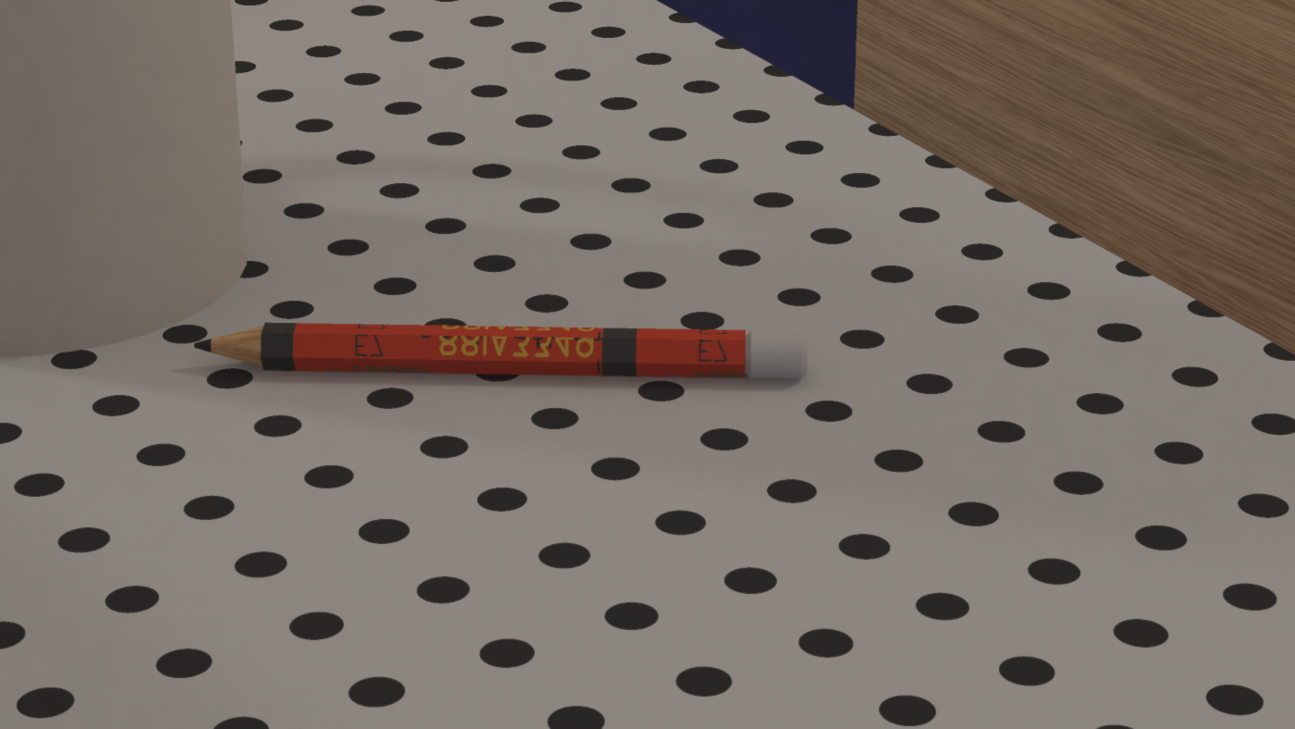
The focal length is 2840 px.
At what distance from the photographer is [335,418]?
49.2 cm

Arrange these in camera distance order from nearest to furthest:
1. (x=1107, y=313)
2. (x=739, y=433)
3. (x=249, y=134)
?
(x=739, y=433) < (x=1107, y=313) < (x=249, y=134)

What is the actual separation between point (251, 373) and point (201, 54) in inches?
2.33

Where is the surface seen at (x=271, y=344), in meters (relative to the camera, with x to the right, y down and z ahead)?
(-0.067, -0.004, 0.504)

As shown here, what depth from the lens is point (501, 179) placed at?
0.591 metres

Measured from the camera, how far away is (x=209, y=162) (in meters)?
0.525

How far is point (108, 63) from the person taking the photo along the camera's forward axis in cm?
49.8

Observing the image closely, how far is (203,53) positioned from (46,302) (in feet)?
0.175

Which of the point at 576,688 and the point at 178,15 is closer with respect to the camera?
the point at 576,688

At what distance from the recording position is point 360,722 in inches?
16.00

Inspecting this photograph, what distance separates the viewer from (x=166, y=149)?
513mm

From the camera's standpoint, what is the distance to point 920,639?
1.400 ft

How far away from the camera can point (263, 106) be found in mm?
629

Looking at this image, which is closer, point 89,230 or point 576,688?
point 576,688

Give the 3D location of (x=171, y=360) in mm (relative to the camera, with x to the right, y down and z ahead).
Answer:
(-86, -1, 513)

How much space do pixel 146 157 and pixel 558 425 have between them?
0.091 m

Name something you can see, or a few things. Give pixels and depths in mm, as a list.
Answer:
- pencil [517,350]: 503 mm

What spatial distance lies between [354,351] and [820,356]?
0.276 ft
